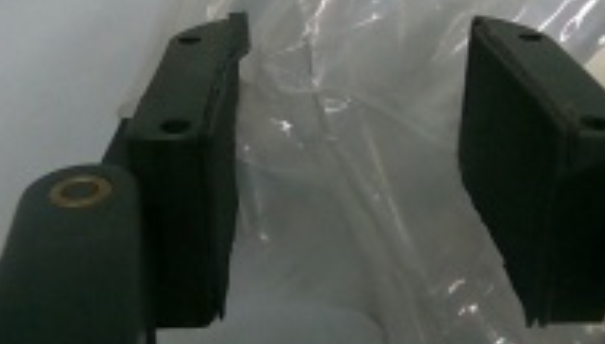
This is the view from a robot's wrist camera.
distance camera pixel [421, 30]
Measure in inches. 4.2 in.
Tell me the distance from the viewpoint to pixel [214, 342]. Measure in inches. 4.3 in.
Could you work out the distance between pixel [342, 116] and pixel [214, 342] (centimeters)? 4.0 cm.
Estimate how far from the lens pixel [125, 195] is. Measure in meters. 0.072 m.
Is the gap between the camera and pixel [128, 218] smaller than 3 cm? No.
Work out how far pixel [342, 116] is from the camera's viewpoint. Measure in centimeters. 10.5 cm.
